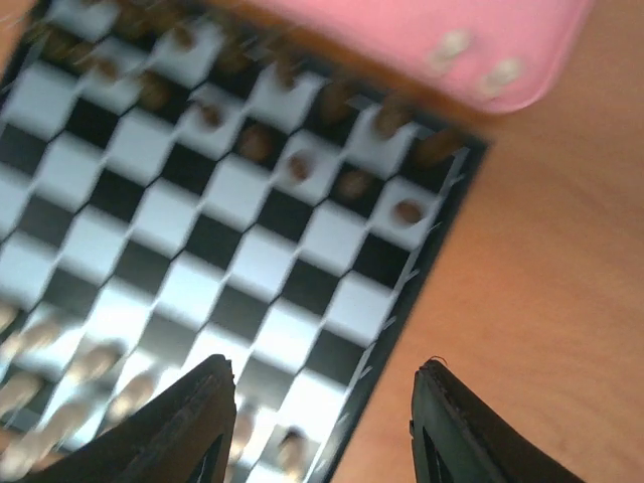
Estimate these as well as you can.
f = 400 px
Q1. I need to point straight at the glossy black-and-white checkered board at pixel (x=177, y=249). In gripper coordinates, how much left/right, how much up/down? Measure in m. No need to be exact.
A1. Left: 0.09 metres, down: 0.03 metres

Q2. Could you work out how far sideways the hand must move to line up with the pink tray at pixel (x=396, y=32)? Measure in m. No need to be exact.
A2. Right: 0.04 metres

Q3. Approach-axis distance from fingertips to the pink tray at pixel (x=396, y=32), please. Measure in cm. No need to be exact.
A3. 21 centimetres

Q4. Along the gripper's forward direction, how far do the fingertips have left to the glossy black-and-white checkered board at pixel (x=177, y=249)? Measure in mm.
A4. 134 millimetres

